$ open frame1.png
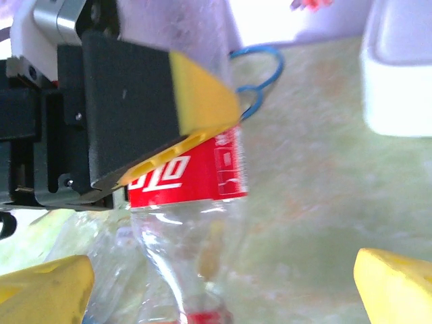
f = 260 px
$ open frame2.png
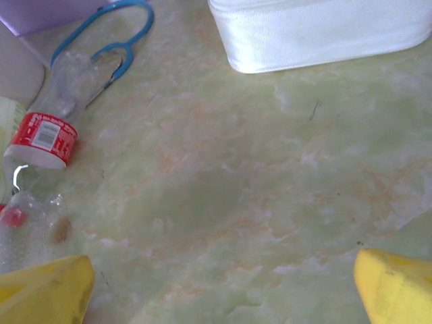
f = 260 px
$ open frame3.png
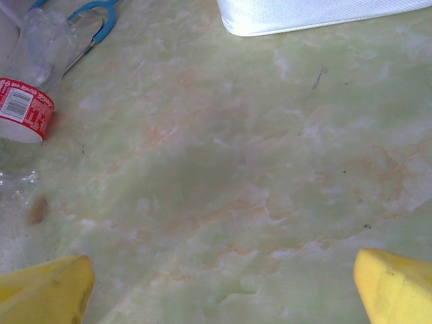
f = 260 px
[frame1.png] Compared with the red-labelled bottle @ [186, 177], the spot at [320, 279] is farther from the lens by 5 inches.
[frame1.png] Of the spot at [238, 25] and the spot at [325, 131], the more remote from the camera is the spot at [238, 25].
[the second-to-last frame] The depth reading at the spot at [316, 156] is 10 inches.
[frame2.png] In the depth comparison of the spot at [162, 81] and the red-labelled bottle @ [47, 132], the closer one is the red-labelled bottle @ [47, 132].
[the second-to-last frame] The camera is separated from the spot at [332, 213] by 8 inches.
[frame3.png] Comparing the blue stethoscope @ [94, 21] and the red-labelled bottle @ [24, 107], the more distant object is the blue stethoscope.
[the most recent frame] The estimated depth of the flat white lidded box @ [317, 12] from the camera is 10 inches.
